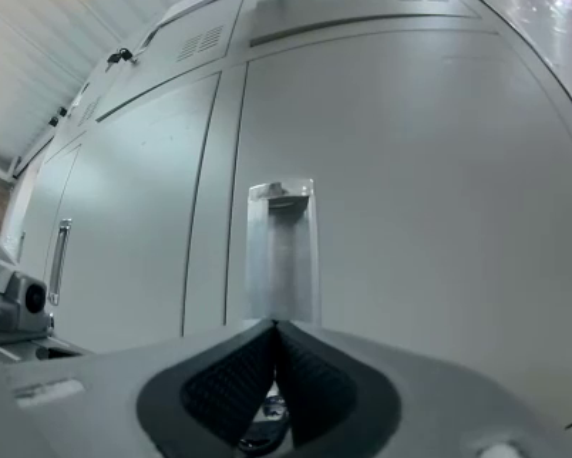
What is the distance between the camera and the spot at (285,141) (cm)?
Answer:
Roughly 13.8 centimetres
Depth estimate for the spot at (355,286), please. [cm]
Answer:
Roughly 10.5 centimetres
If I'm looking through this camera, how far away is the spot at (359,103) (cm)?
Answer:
Roughly 13.0 centimetres
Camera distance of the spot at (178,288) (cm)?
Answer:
Roughly 13.3 centimetres
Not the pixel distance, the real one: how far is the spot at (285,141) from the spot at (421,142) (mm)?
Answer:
Roughly 87 millimetres
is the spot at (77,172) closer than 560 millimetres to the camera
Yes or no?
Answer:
Yes
